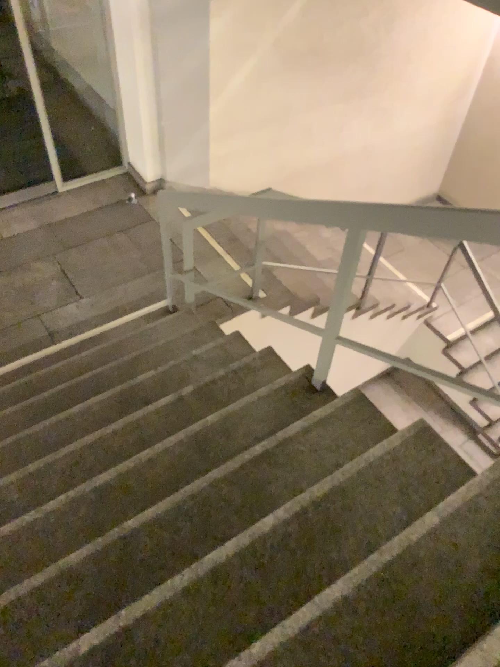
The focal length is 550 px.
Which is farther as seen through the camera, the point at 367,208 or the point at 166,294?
the point at 166,294

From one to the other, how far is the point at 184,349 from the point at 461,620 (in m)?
2.02

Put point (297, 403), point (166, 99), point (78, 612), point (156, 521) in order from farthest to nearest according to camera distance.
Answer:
point (166, 99) > point (297, 403) > point (156, 521) > point (78, 612)

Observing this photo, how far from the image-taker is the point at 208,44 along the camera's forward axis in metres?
4.22

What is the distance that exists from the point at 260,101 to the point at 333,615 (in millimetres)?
4500

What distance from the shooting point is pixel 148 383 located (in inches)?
108

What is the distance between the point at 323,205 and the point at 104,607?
139 centimetres

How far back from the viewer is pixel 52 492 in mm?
2078

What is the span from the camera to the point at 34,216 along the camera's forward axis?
179 inches

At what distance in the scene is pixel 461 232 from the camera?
4.45ft

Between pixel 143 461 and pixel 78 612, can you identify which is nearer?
pixel 78 612

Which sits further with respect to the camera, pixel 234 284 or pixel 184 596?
pixel 234 284

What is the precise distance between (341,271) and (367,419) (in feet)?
1.97

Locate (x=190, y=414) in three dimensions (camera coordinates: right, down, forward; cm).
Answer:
(-25, 38, 237)

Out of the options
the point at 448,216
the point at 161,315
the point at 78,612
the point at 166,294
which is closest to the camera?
the point at 448,216

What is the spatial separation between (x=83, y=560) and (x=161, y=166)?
146 inches

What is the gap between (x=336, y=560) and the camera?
1.55 metres

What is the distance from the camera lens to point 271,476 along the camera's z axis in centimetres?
190

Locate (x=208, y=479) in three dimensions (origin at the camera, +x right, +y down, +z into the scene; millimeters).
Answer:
(-140, 527, 1883)

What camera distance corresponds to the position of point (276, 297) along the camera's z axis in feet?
14.5

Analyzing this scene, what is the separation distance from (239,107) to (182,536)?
13.2 ft

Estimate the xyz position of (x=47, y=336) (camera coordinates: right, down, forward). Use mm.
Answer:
(-1353, 64, 3654)

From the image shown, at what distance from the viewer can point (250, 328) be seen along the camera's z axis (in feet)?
13.0
